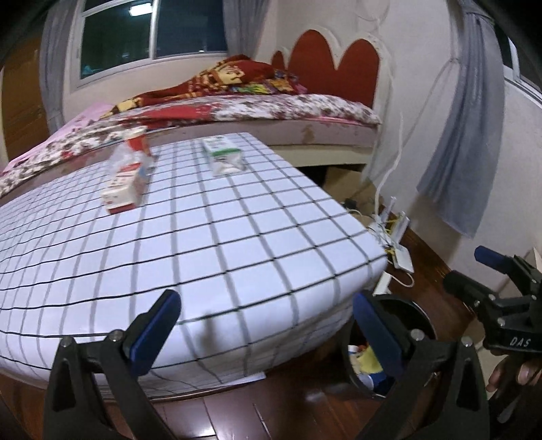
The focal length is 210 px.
Estimate the extra distance from the camera to pixel (353,156) compared with pixel (378,304). Report lengths in mm.
=> 815 mm
Would you say pixel (208,173) sits under 200 mm away from the camera? Yes or no?
=> No
From this vantage point, how far off is pixel (150,132) (mm)?
=> 504 mm
Is pixel (222,111) farther from the camera than pixel (394,112), or is it the other way around?
=> Pixel (394,112)
If I'm looking through this camera, how far away is pixel (190,318) (mm)?
=> 144 mm
Distance from pixel (190,318) to pixel (378,304) (mm)?
=> 132 mm
